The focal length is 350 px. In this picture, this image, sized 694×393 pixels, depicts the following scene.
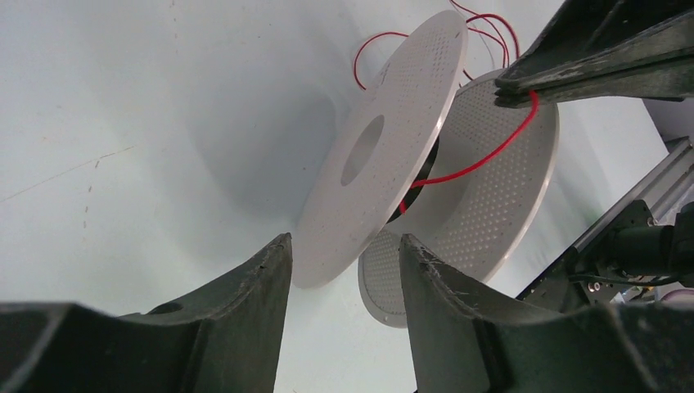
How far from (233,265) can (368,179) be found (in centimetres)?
16.3

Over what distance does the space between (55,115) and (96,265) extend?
116 millimetres

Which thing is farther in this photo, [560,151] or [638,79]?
[560,151]

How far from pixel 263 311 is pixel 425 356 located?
0.155ft

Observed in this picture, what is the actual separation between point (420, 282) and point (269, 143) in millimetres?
247

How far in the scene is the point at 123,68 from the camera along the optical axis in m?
0.28

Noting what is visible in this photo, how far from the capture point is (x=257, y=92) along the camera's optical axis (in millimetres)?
325

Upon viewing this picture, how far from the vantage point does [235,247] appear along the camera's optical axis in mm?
293

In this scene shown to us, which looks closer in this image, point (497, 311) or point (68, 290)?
point (497, 311)

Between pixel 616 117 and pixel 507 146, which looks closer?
pixel 507 146

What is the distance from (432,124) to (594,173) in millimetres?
467

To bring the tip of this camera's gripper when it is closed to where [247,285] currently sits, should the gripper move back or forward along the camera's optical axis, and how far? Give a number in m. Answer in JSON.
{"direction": "back", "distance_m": 0.060}

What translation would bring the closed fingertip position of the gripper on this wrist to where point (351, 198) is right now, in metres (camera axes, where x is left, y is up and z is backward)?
(-0.003, 0.018, -0.045)

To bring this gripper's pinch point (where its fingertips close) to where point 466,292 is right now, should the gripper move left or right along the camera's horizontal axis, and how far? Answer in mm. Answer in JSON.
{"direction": "right", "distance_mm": 29}

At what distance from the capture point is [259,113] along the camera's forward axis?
1.055ft

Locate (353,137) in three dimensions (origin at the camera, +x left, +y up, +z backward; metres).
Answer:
(-0.003, 0.043, -0.255)

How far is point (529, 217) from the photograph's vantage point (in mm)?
165

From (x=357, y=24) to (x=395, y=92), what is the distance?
209 millimetres

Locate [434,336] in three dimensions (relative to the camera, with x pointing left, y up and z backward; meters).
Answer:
(-0.021, -0.035, -0.088)

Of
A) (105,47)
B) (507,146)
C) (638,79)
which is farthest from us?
(105,47)

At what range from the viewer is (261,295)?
0.09m

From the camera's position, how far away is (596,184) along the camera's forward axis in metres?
0.49

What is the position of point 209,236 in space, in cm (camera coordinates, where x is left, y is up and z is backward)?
(11.5, -3.2, -28.7)

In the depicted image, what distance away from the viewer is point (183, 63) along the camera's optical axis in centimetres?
30.3

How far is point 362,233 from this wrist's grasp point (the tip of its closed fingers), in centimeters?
1.4

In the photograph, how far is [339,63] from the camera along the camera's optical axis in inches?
14.35

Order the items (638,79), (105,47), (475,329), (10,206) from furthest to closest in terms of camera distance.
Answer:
(105,47)
(10,206)
(638,79)
(475,329)
